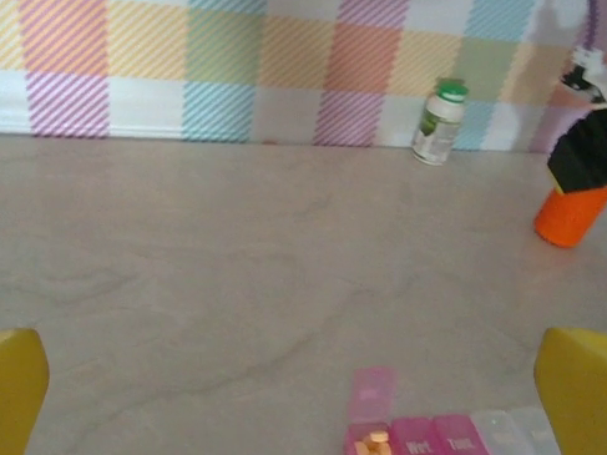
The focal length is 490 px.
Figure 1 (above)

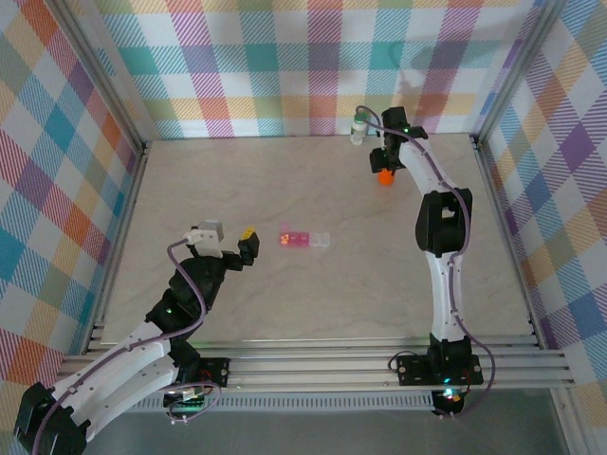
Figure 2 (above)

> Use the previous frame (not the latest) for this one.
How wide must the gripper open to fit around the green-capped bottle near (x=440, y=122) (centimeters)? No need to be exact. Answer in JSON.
{"answer_cm": 5}
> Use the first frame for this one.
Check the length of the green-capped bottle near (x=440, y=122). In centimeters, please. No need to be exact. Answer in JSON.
{"answer_cm": 12}
